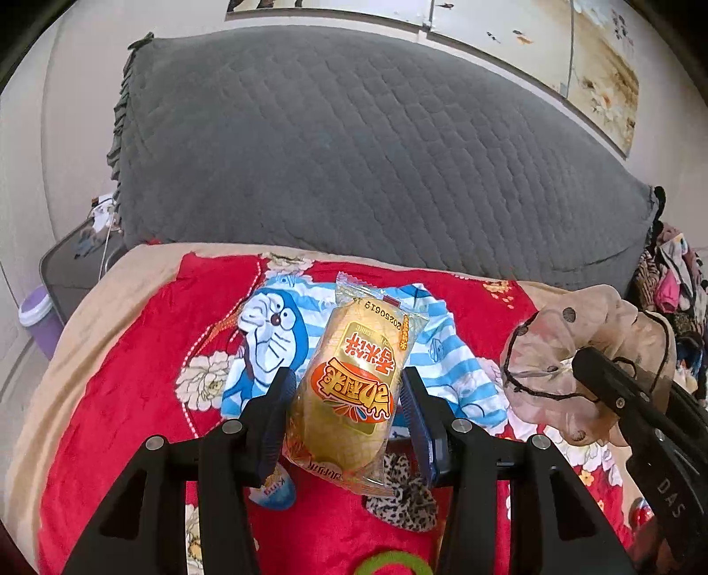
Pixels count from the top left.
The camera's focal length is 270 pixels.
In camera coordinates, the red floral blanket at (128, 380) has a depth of 27.5 cm.
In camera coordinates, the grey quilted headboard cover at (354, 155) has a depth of 55.1 cm.
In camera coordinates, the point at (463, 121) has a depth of 51.6 cm.
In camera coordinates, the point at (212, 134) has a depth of 48.1 cm.
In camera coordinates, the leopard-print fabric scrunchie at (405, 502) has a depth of 21.9 cm.
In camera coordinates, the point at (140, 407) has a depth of 25.3 cm.
